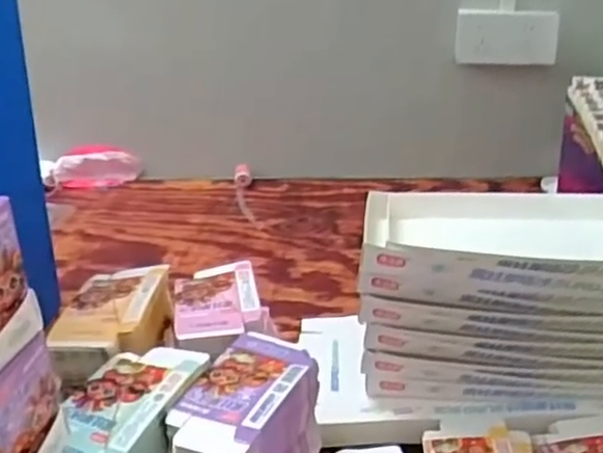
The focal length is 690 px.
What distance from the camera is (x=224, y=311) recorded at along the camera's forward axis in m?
0.70

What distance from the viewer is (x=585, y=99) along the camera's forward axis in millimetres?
1019

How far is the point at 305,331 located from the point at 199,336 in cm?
20.8

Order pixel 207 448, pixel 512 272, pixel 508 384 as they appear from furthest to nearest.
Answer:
pixel 508 384 → pixel 512 272 → pixel 207 448

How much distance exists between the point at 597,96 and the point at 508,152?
10.32 inches

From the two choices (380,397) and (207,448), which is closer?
(207,448)

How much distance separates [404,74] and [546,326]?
746mm

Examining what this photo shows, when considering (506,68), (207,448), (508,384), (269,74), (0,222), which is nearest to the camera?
(0,222)

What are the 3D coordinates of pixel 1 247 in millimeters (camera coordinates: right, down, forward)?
(-173, 12, 413)

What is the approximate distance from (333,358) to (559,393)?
247 mm

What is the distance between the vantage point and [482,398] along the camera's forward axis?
2.293 feet

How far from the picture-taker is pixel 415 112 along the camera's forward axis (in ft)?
4.23

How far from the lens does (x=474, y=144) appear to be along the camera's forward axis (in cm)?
128.7

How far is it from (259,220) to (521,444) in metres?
0.67

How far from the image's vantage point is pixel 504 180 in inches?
50.74

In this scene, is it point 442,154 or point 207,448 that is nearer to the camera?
point 207,448

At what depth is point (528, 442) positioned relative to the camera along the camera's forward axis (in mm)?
653

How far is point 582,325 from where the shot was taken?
24.97 inches

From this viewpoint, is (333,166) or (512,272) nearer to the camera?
(512,272)

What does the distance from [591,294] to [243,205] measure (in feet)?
2.52

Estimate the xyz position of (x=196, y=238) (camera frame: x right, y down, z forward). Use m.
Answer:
(-0.176, 0.020, 1.182)

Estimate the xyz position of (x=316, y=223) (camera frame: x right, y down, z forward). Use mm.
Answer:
(25, -5, 1185)

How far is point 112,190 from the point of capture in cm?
136.6
